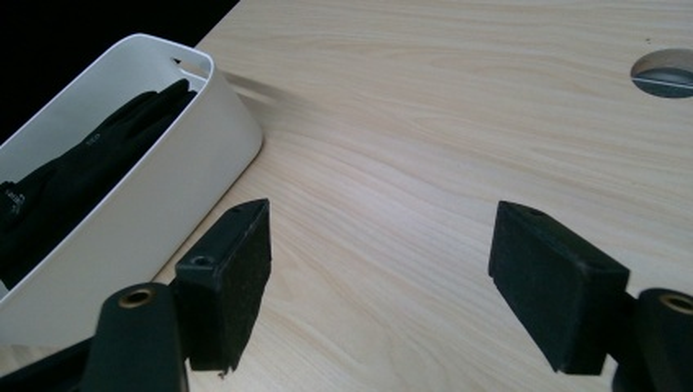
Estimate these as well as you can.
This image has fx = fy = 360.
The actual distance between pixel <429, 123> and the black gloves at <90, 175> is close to 277 millimetres.
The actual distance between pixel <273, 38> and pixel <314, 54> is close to 89 millimetres.
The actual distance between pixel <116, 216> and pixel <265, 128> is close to 169 millimetres.
